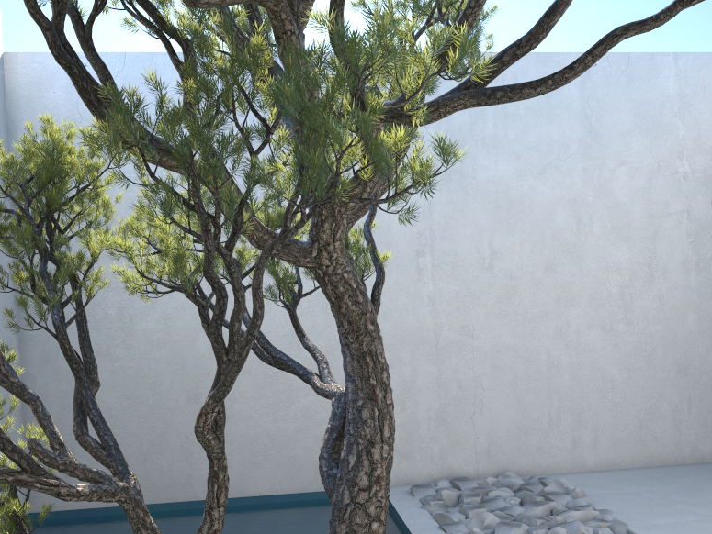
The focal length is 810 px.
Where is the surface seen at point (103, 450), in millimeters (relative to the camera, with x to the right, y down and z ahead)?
(-702, 509, 2246)

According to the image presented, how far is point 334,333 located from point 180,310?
96cm

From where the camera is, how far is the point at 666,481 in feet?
16.0

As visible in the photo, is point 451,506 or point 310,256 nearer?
point 310,256

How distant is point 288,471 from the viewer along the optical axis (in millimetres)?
5030

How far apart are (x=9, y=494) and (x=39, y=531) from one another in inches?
99.2

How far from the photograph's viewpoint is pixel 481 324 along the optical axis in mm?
5213

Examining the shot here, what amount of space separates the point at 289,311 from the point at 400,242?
2.54 meters

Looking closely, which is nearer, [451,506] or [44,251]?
[44,251]

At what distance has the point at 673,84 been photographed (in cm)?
544

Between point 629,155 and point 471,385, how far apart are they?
185cm

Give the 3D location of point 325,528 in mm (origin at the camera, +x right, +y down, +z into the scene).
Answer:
(-166, 1430, 4354)

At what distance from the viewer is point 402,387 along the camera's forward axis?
16.9 ft

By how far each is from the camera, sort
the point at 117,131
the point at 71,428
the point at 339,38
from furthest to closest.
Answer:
the point at 71,428
the point at 117,131
the point at 339,38

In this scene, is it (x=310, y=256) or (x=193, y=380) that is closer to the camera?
(x=310, y=256)

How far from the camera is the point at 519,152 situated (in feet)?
17.4

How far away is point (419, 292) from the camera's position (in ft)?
17.0

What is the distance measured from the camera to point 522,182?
17.4 feet

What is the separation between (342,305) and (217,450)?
53cm

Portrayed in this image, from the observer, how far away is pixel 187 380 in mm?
4987

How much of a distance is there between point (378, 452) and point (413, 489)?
286 centimetres

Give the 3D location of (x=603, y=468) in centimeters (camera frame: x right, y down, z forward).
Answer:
(163, 133, 526)

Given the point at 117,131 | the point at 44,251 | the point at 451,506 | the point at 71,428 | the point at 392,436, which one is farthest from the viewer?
the point at 71,428
